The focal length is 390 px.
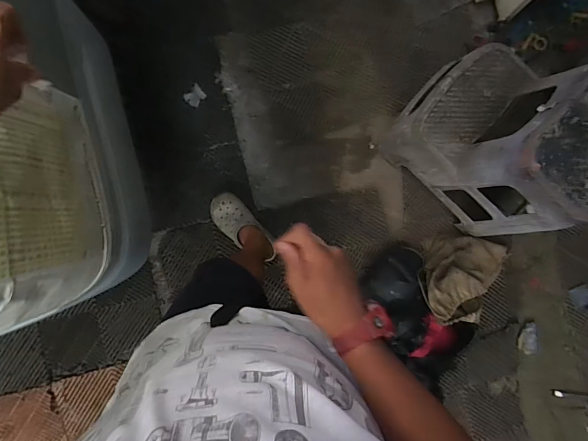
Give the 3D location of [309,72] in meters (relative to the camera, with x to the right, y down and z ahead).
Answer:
(0.054, -0.500, 1.311)

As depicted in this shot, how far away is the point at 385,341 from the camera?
44.2cm

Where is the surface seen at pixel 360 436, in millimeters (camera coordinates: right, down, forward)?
(55, 177, 313)

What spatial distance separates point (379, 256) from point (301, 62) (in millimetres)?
713

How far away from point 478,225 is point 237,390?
1066mm

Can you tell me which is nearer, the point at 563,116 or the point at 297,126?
the point at 563,116

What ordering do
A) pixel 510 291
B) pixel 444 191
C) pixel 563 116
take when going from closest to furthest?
1. pixel 563 116
2. pixel 444 191
3. pixel 510 291

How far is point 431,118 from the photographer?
1.06 m

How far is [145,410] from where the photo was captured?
0.32 metres

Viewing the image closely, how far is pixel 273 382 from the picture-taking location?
340 mm

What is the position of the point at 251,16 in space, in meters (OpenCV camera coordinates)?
(-0.144, -0.711, 1.373)

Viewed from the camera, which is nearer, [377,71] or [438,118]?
[438,118]

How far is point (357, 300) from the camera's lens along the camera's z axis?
1.481 feet

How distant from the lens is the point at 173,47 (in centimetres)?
133.8

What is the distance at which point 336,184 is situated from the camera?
1350 millimetres

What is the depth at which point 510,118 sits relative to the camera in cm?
101.4

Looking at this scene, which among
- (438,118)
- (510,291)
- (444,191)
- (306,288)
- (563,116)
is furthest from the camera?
(510,291)

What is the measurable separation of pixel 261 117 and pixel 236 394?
1.16 metres

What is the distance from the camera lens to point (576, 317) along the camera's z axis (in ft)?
4.14

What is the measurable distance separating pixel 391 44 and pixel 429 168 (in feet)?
1.83

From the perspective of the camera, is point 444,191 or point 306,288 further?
point 444,191

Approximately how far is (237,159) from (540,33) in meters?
1.14

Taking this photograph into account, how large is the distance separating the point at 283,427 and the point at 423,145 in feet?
3.04
